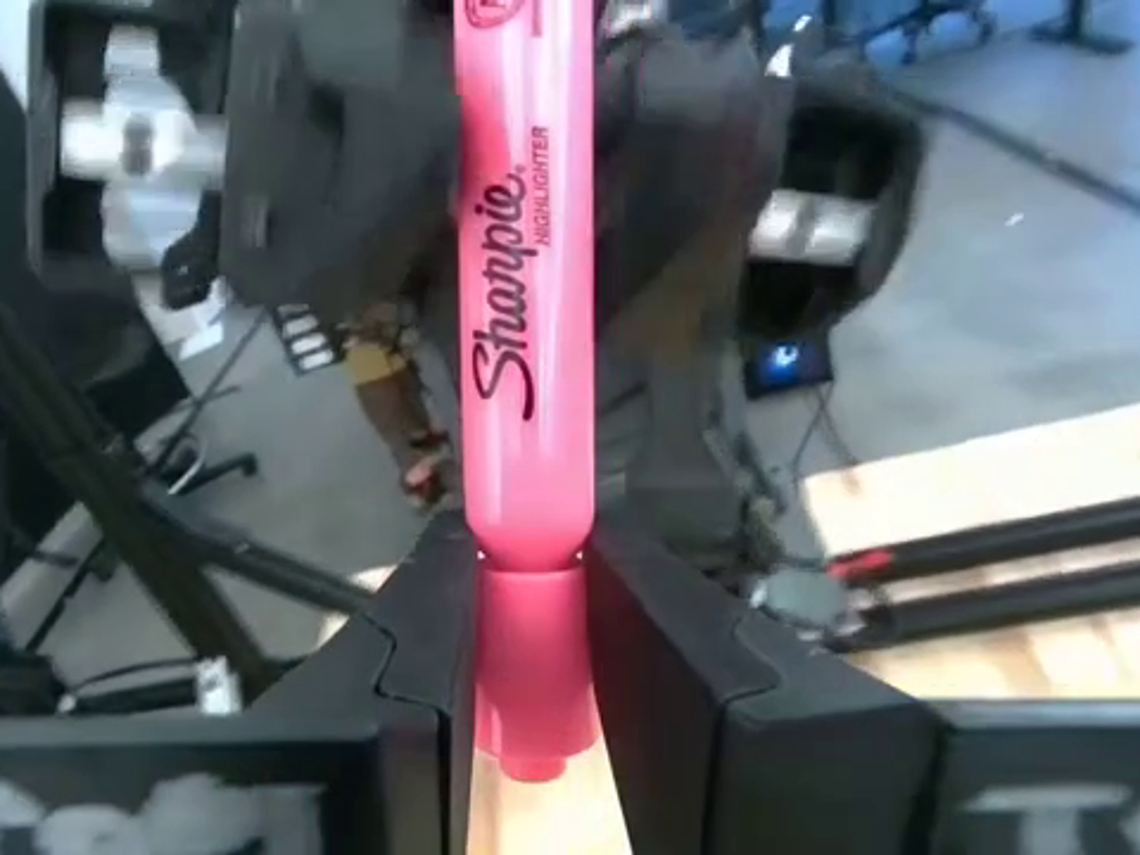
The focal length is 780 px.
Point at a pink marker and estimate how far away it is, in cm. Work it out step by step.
Position in the image: (523, 36)
Edge pixels: (463, 390), (593, 390)
Span in the image = 593 - 463 = 130 px
Real span: about 1.6 cm
Distance = focal length * real span / span in the image = 780 * 1.6 / 130 = 9.6 cm
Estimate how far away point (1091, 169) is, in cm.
266.1
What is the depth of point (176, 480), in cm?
279.5
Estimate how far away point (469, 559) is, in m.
0.089
